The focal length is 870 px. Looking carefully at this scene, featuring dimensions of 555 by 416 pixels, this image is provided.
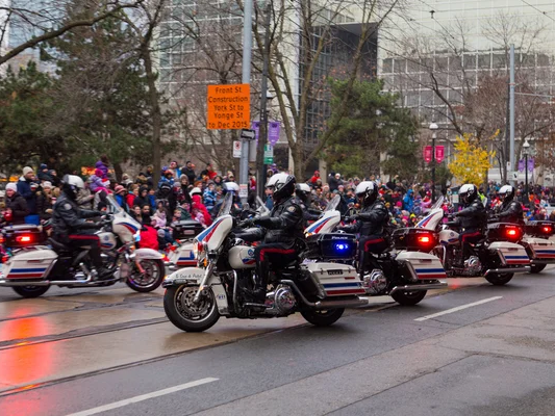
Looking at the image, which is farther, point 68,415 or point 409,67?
point 409,67

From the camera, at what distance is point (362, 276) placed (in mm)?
12388

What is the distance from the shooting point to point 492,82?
169ft

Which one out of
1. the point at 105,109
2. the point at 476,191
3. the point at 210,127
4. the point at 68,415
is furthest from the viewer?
the point at 105,109

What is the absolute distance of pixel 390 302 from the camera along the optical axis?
43.4ft

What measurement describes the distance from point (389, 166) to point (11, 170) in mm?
25063

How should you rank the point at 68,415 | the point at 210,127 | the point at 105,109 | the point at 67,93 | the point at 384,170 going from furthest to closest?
the point at 384,170
the point at 105,109
the point at 67,93
the point at 210,127
the point at 68,415

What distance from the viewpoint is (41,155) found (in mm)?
30511

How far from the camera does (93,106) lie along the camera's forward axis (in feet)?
103

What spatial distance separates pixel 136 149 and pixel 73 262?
20.0 m

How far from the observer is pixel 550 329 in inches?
427

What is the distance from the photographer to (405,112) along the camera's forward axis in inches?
1990

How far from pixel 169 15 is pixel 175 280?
19.2m

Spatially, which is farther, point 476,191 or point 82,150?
point 82,150

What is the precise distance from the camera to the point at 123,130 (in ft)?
109

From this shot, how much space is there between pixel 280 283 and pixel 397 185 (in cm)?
2383

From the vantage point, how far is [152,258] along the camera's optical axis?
13.8 metres

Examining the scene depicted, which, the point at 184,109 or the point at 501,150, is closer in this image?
the point at 184,109

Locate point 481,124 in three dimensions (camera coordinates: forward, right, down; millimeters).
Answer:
(52189, 12199, -5011)

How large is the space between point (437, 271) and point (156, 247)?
7.69m

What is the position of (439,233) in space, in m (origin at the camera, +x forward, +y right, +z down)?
(15.69, 2.92, 0.46)

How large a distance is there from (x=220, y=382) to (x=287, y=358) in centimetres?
130

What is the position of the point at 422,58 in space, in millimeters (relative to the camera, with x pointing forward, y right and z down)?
(51151, 8485, -8760)
